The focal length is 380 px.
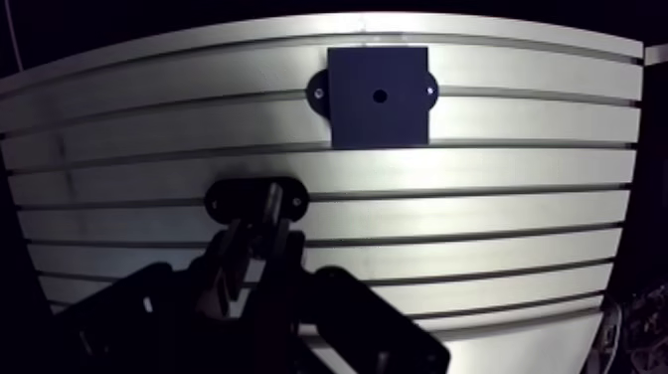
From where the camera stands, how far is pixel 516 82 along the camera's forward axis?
0.33 meters

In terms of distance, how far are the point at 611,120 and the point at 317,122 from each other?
1.066ft

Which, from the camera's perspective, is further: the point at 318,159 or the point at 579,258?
the point at 579,258

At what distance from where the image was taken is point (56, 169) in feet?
1.22

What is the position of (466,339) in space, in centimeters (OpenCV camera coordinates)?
(16.5, 17.1, 41.6)

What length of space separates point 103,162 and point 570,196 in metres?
0.52

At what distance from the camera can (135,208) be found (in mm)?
382

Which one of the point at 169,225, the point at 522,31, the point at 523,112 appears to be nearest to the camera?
the point at 522,31

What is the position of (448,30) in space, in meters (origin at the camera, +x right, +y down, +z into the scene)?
(0.109, -0.153, 0.314)

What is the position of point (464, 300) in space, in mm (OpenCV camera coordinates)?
(155, 119, 409)

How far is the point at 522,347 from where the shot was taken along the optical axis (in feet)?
1.38

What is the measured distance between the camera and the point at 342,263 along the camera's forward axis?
0.40m

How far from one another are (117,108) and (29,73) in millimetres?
148

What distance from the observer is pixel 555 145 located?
0.35 m

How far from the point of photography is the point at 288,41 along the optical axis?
0.33 meters

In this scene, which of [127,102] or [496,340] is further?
[496,340]

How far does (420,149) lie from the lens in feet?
1.16

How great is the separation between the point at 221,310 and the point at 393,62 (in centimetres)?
20.9

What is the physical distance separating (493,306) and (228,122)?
364 mm

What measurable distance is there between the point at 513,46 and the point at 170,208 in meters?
0.39

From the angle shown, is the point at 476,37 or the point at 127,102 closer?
the point at 476,37

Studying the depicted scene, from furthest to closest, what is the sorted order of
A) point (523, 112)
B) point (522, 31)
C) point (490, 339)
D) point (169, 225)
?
point (490, 339)
point (169, 225)
point (523, 112)
point (522, 31)

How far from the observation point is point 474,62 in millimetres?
322
